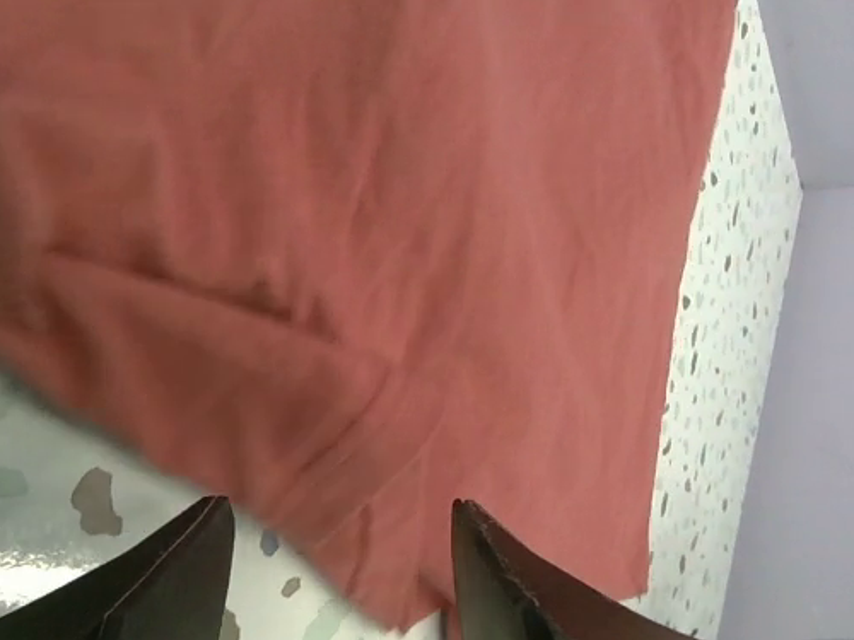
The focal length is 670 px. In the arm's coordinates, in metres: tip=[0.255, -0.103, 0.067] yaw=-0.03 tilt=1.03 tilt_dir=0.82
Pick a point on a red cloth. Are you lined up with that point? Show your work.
Red cloth: pixel (340, 244)
Spot straight below the gripper: (189, 466)
Gap right in the picture ≈ 0.060 m
Gap up in the picture ≈ 0.065 m
Picture right, in the arm's axes = (cos(yaw), sin(yaw)) = (cos(-0.03), sin(-0.03)) = (1.000, -0.030)
Picture up, in the arm's axes = (-sin(yaw), cos(yaw)) = (0.030, 1.000)
Move = gap right × picture right + gap up × picture up = 0.060 × (1.000, -0.030) + 0.065 × (0.030, 1.000) = (0.062, 0.063) m
Goal = tip + move = (0.255, -0.103) + (0.062, 0.063) = (0.317, -0.040) m
Length of the move = √(0.062² + 0.063²) = 0.088 m
Lined up (within 0.02 m)? 0.088 ≥ 0.02, so no
